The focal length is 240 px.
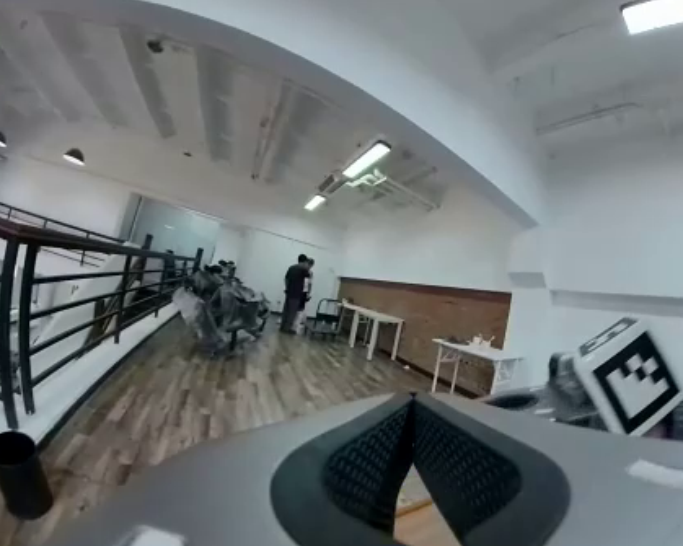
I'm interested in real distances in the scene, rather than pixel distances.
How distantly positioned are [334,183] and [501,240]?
280.6cm

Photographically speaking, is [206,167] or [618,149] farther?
[206,167]

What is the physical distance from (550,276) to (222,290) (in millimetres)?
4297

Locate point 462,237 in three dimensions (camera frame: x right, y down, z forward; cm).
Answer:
(171.4, -53.6, 322.9)

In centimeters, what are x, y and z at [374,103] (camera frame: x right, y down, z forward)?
(14.0, -97.0, 124.9)

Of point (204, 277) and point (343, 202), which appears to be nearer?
point (204, 277)

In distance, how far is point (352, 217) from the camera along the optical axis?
658.0 centimetres

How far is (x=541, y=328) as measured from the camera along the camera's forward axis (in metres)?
1.838

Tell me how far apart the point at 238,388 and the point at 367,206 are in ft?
15.669

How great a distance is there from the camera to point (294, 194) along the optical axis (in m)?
6.032

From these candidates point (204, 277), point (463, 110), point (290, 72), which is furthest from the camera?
point (204, 277)

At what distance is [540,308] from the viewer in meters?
1.901

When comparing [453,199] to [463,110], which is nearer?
[463,110]

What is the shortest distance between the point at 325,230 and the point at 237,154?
2652 mm

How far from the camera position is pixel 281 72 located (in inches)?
46.75

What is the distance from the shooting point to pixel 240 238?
5.954 metres

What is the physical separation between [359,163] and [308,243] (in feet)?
10.000

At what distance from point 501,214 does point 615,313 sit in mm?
1833

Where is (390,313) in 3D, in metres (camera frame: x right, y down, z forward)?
(0.905, 0.778, 4.563)

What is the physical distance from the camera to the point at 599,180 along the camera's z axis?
1.486 meters

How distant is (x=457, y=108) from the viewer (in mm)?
1450

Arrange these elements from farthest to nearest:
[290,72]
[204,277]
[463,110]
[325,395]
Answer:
1. [204,277]
2. [325,395]
3. [463,110]
4. [290,72]

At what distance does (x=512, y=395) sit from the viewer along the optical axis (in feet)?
0.572
